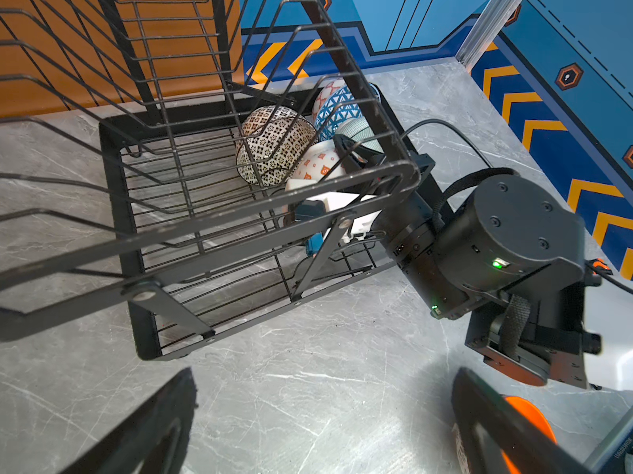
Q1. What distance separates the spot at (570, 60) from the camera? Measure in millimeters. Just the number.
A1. 517

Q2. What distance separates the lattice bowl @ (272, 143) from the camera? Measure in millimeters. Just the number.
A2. 335

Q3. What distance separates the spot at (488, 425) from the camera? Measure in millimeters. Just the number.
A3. 77

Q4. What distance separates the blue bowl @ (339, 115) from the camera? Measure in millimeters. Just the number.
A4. 376

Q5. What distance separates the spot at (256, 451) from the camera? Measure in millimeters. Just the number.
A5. 298

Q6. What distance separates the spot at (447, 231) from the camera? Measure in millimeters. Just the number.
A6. 186

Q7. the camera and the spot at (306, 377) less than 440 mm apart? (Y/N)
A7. Y

